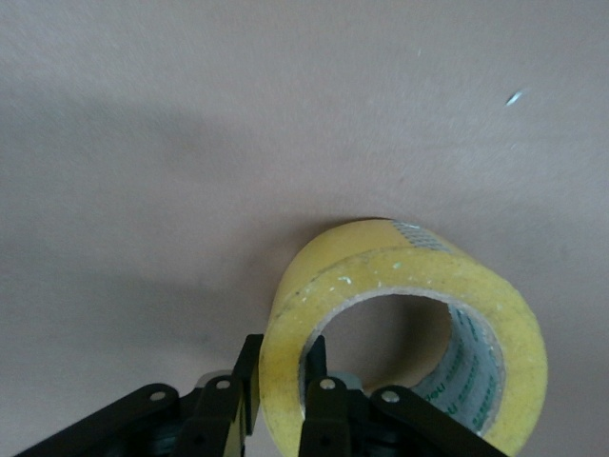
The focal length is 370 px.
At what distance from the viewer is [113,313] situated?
0.167 m

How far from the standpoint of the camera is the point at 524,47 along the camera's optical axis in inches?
6.24

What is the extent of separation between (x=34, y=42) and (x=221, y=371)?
158 millimetres

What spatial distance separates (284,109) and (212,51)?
36mm

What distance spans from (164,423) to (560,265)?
193 millimetres

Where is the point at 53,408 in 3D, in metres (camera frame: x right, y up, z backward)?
(-0.122, -0.085, -0.175)

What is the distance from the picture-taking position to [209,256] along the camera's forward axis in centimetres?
16.6

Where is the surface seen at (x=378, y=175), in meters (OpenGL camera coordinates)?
(0.032, 0.025, -0.165)

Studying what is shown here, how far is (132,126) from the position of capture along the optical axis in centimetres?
14.9

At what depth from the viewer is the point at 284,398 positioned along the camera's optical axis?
13.5 centimetres

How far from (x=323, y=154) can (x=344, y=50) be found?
4.3cm

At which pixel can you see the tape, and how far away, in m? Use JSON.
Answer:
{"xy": [409, 315], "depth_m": 0.183}

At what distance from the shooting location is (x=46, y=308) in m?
0.163

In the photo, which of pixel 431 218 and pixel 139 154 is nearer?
pixel 139 154

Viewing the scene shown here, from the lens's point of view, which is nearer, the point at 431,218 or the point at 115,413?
the point at 115,413

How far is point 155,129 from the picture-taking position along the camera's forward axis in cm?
15.1

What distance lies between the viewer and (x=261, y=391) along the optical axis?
0.137 metres

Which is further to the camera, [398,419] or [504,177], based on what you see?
[504,177]
